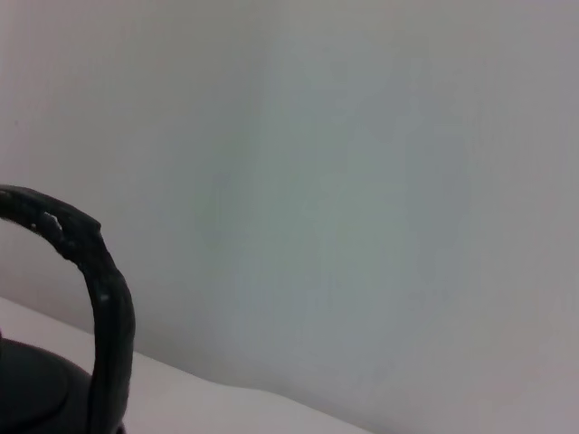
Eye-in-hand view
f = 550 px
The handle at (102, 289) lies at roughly 18.0 centimeters from the camera.
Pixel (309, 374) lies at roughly 44.1 centimeters from the camera.
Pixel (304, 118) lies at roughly 42.3 centimeters from the camera.
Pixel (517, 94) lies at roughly 37.5 centimeters from the camera.
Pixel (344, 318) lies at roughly 42.8 centimeters from the camera.
